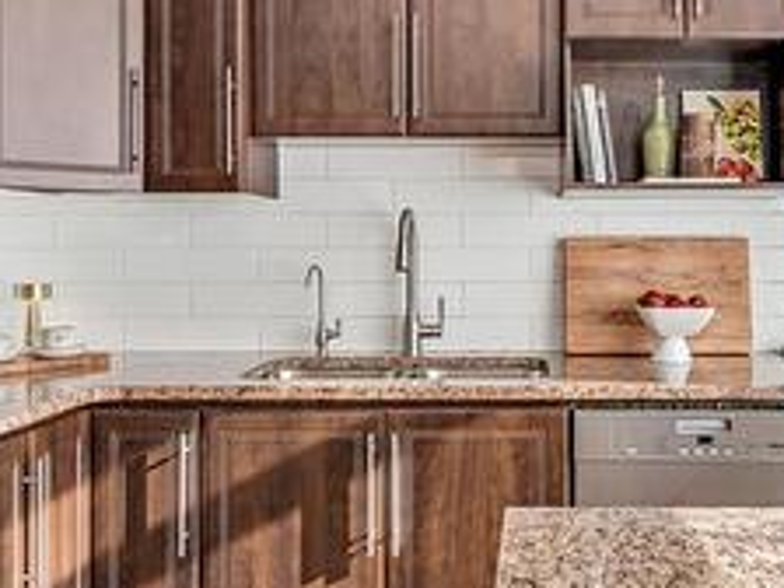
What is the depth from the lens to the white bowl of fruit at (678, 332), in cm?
295.9
